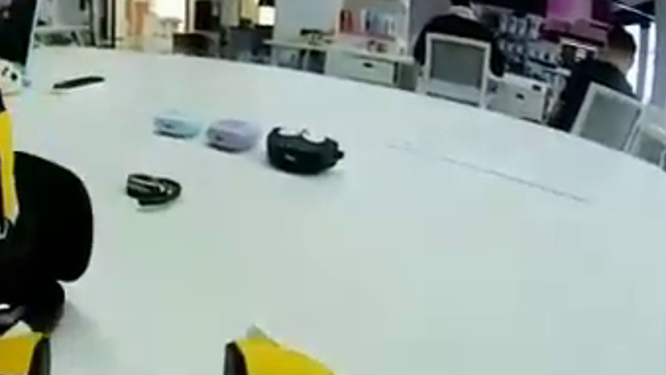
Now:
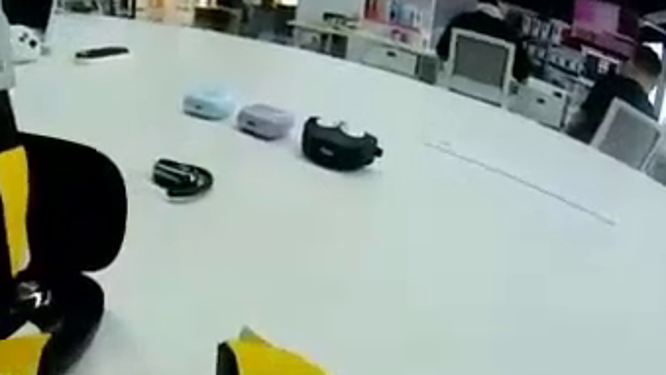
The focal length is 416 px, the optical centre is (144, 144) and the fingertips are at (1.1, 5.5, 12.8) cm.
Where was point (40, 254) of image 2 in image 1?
[20, 262]
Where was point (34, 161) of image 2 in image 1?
[18, 173]
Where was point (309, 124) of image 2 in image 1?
[272, 134]
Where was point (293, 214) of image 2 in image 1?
[257, 216]
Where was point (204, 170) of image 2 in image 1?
[172, 182]
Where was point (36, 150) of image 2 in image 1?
[20, 162]
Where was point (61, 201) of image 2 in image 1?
[40, 214]
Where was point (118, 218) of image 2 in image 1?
[86, 235]
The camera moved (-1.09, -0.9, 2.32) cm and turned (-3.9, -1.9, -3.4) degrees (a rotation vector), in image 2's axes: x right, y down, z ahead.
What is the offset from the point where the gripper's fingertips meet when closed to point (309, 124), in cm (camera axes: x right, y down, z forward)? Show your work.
Same point in image 1: (272, 134)
Lens distortion: too large to triangulate
Estimated depth ≈ 34.8 cm
Right of the camera ≈ 14.6 cm
Down from the camera ≈ -1.8 cm
From the fingertips = (right, down, depth) − fingertips = (14.6, -1.8, 34.8) − (1.1, 5.5, 12.8) = (13.5, -7.3, 22.0) cm
Would closing now pinch that exact spot? no
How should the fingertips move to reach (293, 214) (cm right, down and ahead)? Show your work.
Same point in image 1: (257, 216)
Lens distortion: too large to triangulate
Estimated depth ≈ 25.1 cm
Right of the camera ≈ 9.5 cm
Down from the camera ≈ 4.5 cm
From the fingertips = (right, down, depth) − fingertips = (9.5, 4.5, 25.1) − (1.1, 5.5, 12.8) = (8.4, -1.0, 12.3) cm
Would closing now pinch that exact spot? no
